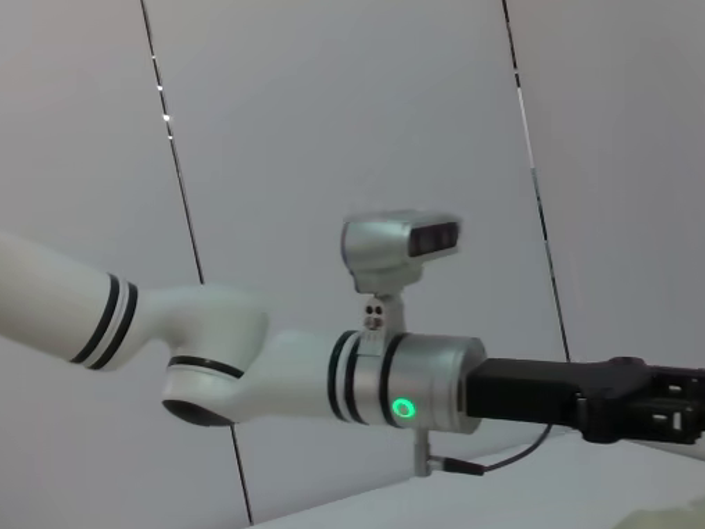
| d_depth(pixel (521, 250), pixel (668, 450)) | 12.8 cm |
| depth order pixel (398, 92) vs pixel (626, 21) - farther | pixel (398, 92) |
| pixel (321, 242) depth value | 91.5 cm |
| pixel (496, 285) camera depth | 97.0 cm |
